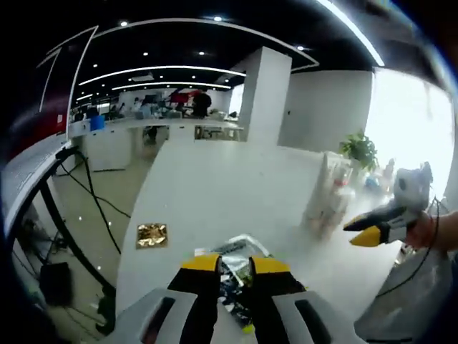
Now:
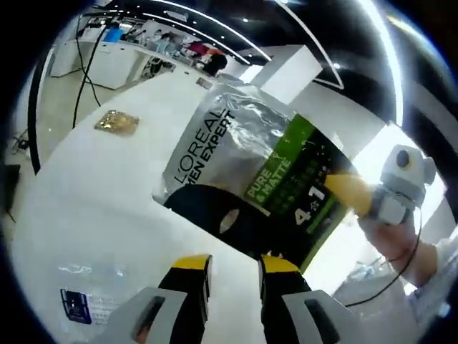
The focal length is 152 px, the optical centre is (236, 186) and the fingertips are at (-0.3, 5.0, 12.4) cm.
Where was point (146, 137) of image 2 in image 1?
[178, 241]
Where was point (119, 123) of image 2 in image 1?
[153, 236]
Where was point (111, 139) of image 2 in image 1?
[153, 254]
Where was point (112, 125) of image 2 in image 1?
[148, 240]
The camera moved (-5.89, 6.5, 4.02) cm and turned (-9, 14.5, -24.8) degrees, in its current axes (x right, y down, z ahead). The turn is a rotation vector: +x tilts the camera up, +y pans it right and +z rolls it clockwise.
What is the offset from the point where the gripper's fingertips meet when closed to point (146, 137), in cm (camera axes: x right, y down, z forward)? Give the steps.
Match in image 1: (178, 241)
Lens distortion: too large to triangulate
Depth: about 18.0 cm
Right of the camera: about -12.8 cm
Down from the camera: about -6.9 cm
Offset = (right, down, depth) - fingertips = (-12.8, -6.9, 18.0) - (-0.3, 5.0, 12.4) = (-12.5, -11.9, 5.6) cm
Would closing now pinch that exact spot? no
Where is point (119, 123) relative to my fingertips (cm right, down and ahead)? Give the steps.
Match in image 1: (153, 236)
Lens distortion: too large to triangulate
Depth: about 15.8 cm
Right of the camera: about -17.0 cm
Down from the camera: about -9.2 cm
Offset = (right, down, depth) - fingertips = (-17.0, -9.2, 15.8) - (-0.3, 5.0, 12.4) = (-16.7, -14.2, 3.4) cm
Would closing now pinch that exact spot? no
